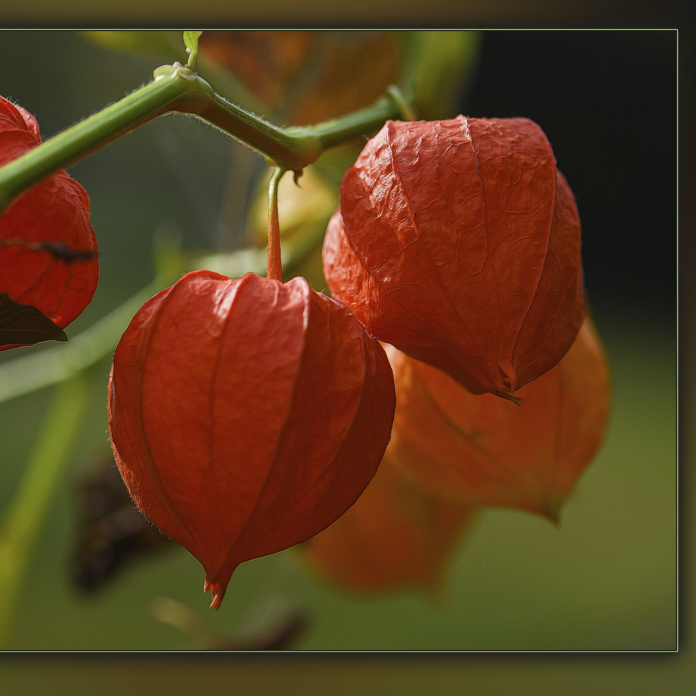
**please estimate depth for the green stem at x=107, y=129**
7.6 in

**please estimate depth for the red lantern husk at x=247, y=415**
7.9 in

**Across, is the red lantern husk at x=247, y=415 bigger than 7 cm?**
nope

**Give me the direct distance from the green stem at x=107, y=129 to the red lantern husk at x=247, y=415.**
2.0 in

